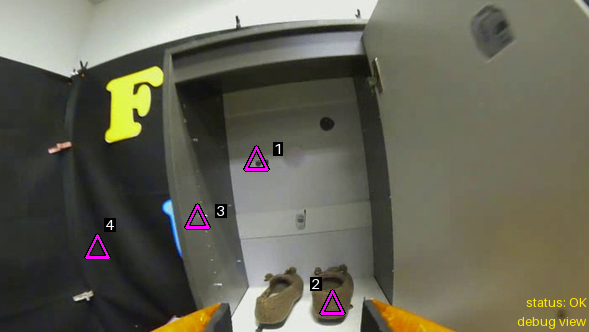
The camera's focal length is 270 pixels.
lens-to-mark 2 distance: 18.0 inches
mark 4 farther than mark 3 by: 12.2 inches
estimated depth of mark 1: 27.9 inches
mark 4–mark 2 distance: 33.5 inches
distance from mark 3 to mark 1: 11.4 inches
